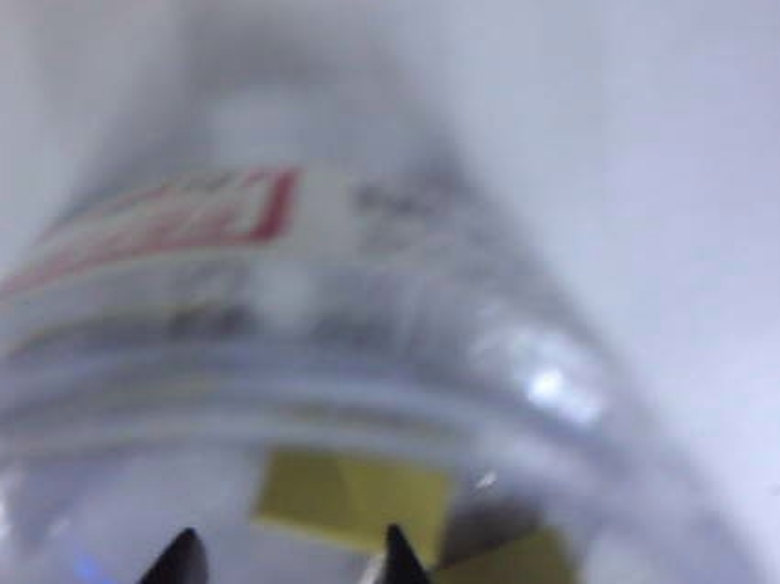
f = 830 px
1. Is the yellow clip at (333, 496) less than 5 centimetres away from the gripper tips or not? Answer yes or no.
yes
